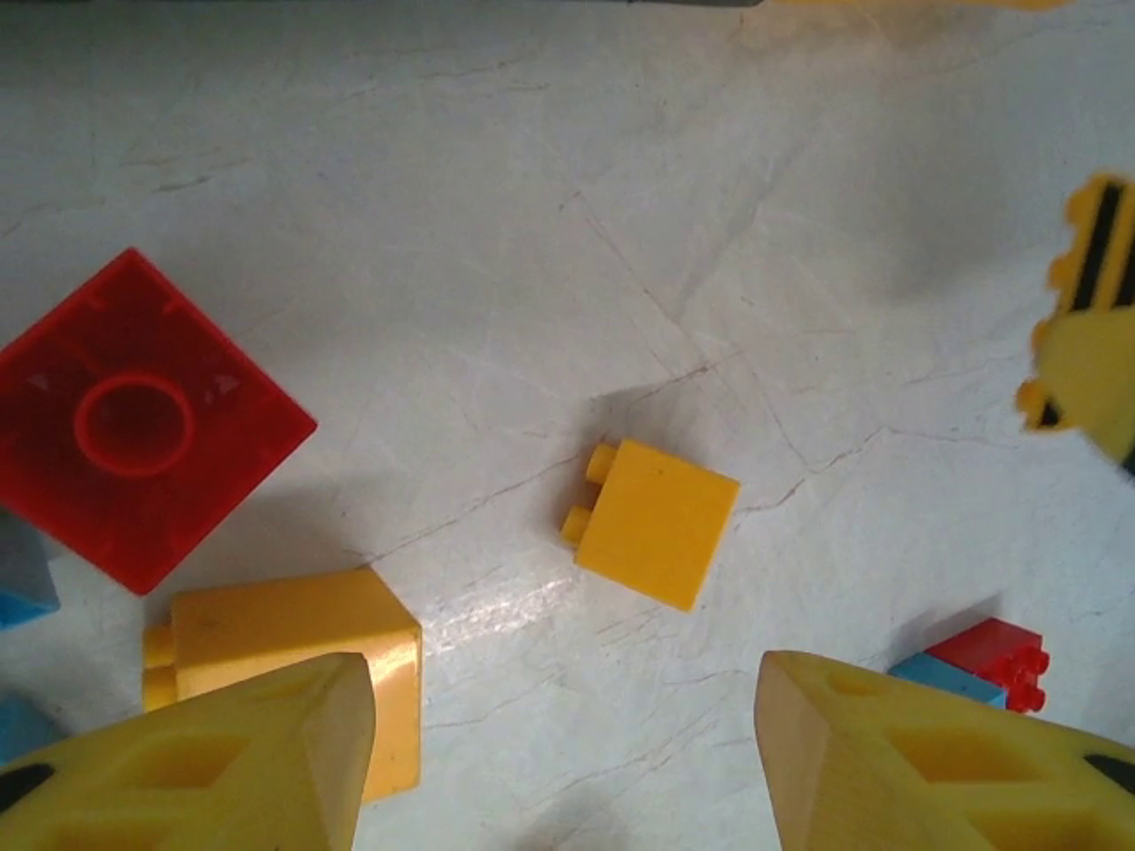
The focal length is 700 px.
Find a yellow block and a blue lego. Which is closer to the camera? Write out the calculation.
Yellow block: pixel (651, 532), depth ≈ 15.7 cm
Blue lego: pixel (924, 665), depth ≈ 25.4 cm
Comparison: 15.7 < 25.4
Closer to the camera: yellow block
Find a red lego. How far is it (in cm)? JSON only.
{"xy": [139, 424], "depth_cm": 8.9}
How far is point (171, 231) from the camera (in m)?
0.120
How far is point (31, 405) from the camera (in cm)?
8.2
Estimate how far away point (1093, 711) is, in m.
0.356
